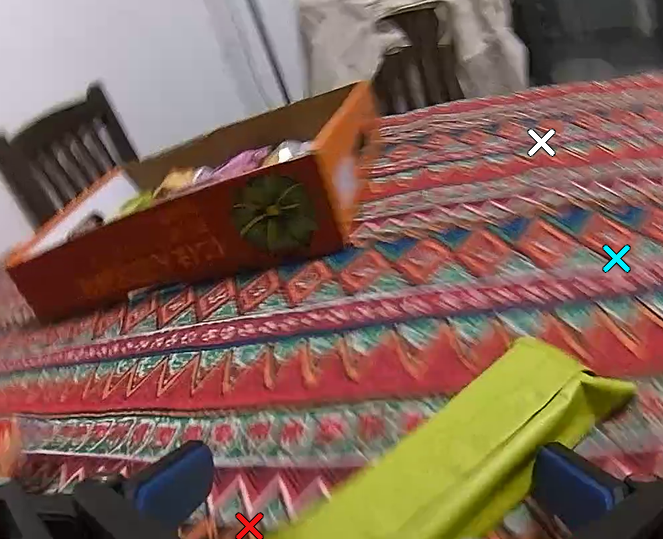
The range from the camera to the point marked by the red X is 6.5 inches.
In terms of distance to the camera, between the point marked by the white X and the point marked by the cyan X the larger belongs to the point marked by the white X.
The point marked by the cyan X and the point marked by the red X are 8.3 inches apart.
